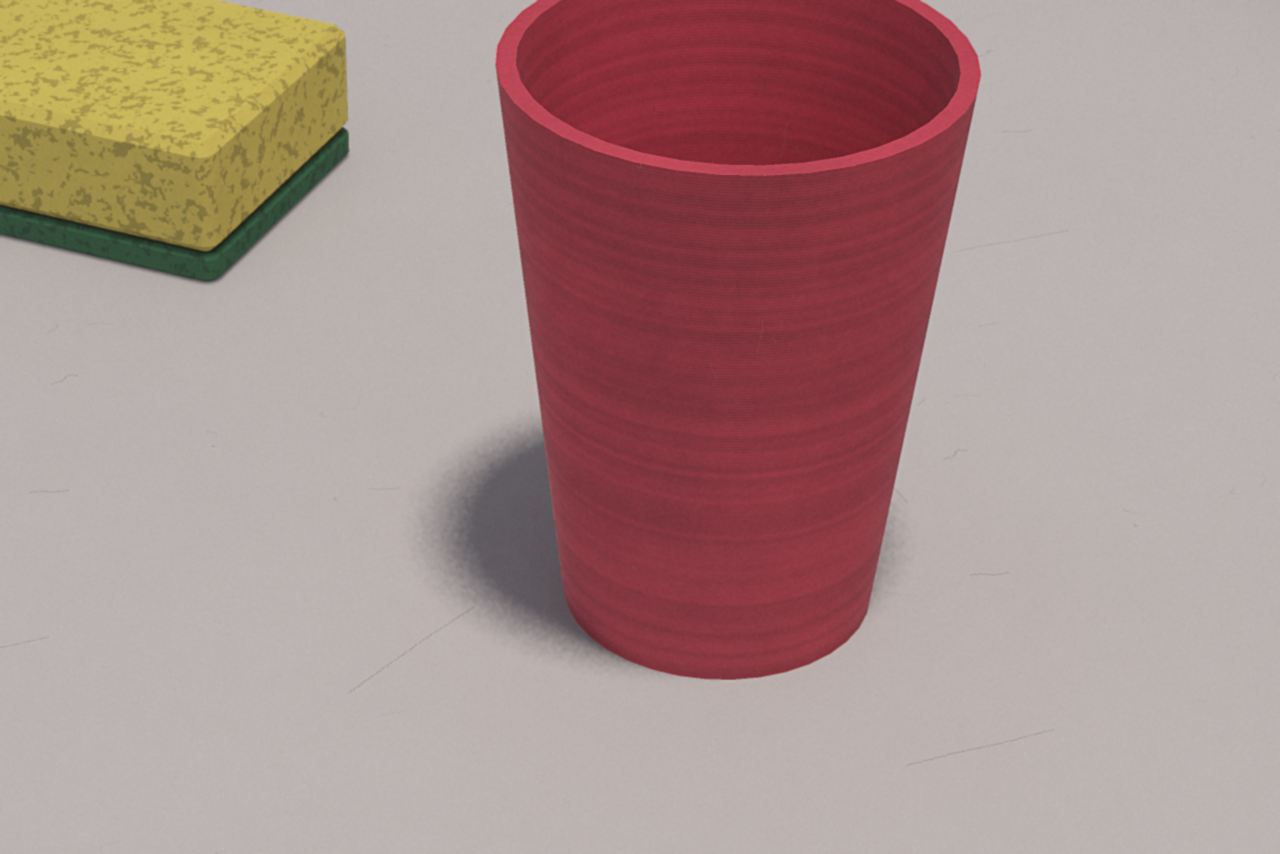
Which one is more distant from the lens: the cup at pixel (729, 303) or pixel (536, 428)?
pixel (536, 428)
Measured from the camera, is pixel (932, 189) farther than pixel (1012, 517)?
no
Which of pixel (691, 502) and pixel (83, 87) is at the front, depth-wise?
pixel (691, 502)
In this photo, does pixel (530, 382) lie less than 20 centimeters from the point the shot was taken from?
no
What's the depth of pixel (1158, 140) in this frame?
66.2 centimeters
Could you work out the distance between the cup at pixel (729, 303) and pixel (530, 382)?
12.3 centimeters
